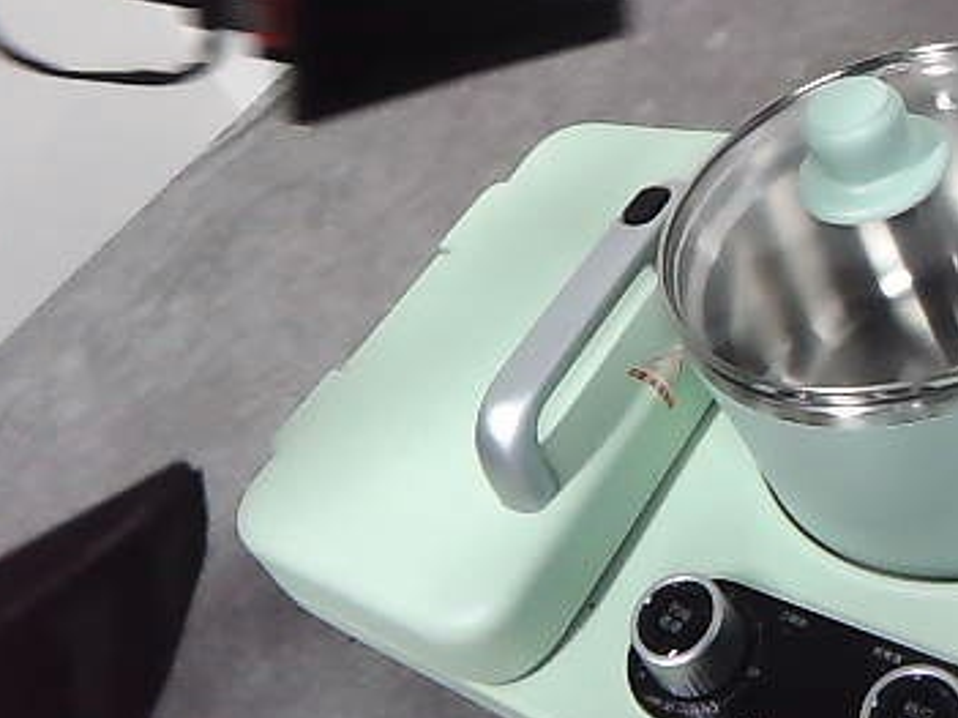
> How far left/right must the TCP travel to sit in line with the chrome handle? A rough figure will do.
Left by 49mm
> the lid at (902,236) less than 390mm from the end effector fingertips
Write 1 for yes and 0 for no.
1
